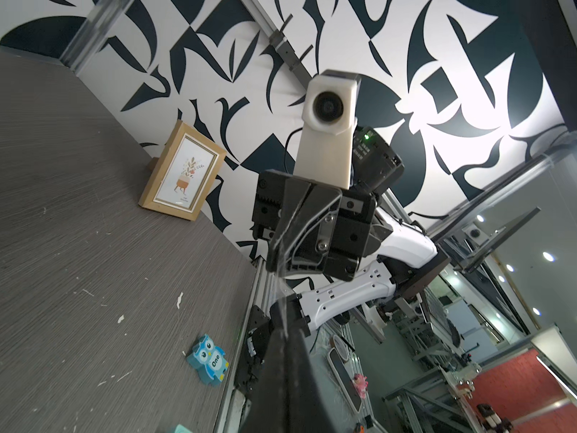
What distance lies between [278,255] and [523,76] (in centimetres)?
87.2

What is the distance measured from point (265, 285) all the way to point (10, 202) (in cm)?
58.1

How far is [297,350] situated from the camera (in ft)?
0.27

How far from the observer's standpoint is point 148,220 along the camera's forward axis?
52.5 cm

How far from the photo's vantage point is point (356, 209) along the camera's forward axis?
199mm

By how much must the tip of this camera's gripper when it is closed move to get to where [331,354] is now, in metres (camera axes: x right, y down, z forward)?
(0.148, 0.387, 0.736)

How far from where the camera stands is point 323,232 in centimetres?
18.9

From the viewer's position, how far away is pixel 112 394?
0.997ft

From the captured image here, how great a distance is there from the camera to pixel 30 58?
0.51 m

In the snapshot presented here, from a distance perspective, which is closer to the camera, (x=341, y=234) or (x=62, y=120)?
(x=341, y=234)

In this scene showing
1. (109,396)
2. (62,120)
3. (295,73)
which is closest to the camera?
(109,396)

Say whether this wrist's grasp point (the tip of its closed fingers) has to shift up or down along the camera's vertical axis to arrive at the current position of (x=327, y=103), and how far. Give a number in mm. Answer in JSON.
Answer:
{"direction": "up", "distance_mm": 122}

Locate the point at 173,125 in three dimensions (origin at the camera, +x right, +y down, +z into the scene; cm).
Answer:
(-35.1, -26.1, 71.8)

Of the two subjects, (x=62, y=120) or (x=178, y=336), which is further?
(x=62, y=120)

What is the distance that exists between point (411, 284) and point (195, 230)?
1.730 feet

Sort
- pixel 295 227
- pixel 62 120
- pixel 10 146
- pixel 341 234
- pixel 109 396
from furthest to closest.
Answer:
1. pixel 62 120
2. pixel 10 146
3. pixel 109 396
4. pixel 341 234
5. pixel 295 227

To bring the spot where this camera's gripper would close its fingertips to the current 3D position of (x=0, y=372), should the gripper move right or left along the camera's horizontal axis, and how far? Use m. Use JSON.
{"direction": "left", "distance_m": 0.286}

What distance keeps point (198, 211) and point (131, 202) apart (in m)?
0.17

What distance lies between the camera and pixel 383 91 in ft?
2.15

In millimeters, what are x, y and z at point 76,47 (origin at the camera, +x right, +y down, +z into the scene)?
(-573, -428, 624)

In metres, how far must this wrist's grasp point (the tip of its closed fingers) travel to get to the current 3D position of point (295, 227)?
0.07

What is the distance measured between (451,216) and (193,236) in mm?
767

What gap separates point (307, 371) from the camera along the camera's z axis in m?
0.07

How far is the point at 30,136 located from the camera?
0.41 meters

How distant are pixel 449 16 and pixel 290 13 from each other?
39.4 cm

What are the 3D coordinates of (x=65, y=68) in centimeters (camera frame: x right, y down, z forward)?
(-57.1, -35.6, 59.2)

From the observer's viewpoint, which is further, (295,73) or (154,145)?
(154,145)
